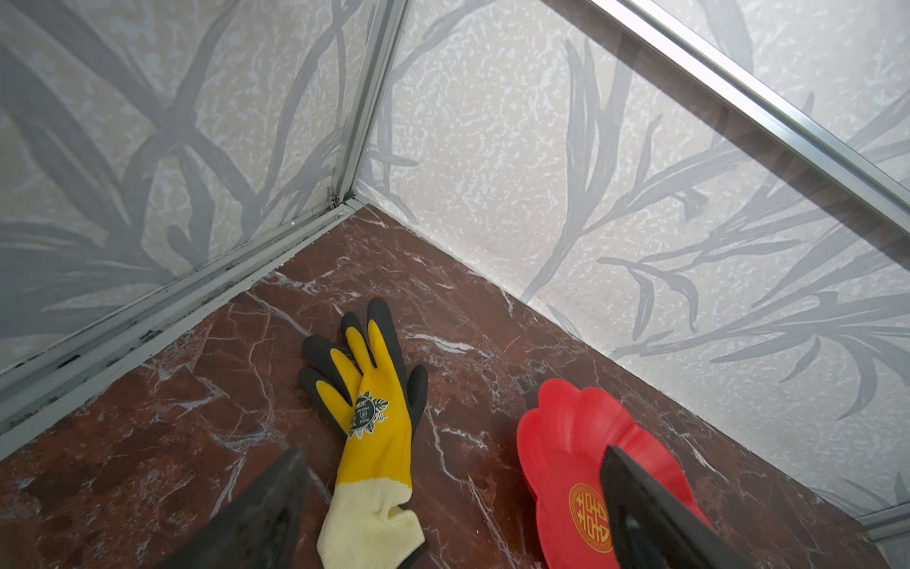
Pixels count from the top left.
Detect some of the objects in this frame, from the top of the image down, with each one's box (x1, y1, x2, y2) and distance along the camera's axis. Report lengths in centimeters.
1. yellow and black glove: [298, 298, 428, 569], 27.0 cm
2. red plastic tray: [517, 379, 710, 569], 38.9 cm

